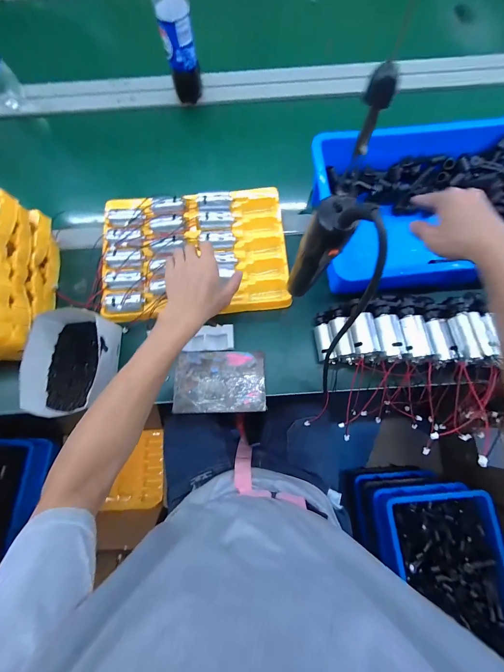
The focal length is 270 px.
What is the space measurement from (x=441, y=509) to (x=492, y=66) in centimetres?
110.3

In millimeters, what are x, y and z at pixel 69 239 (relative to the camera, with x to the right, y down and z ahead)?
(-345, -183, 518)

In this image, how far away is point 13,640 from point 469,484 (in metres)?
1.09

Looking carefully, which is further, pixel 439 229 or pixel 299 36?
pixel 299 36

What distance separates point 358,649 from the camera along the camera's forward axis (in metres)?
0.19

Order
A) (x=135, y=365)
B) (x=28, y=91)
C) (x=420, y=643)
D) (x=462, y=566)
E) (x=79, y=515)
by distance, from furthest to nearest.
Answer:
(x=462, y=566) → (x=28, y=91) → (x=135, y=365) → (x=79, y=515) → (x=420, y=643)

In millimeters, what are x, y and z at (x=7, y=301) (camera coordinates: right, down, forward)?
(-343, -48, 384)

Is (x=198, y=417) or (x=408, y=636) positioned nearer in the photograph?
(x=408, y=636)

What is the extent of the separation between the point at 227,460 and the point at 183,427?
0.452 feet

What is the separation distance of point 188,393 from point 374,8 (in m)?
1.26

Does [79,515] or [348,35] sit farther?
[348,35]

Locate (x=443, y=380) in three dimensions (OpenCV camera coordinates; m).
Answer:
(0.306, 0.071, 0.439)

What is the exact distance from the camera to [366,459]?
1.12 m

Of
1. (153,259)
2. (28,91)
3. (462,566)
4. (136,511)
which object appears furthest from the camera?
(136,511)

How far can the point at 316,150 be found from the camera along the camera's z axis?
0.46 m

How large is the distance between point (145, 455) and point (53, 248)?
2.499ft

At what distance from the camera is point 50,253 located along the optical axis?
494 mm

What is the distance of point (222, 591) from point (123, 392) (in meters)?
0.21

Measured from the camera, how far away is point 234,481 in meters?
0.50

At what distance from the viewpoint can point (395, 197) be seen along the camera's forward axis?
0.51 m

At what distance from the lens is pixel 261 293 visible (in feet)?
1.61

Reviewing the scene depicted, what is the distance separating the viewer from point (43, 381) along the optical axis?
425 millimetres

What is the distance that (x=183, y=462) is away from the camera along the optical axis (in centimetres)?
59.3
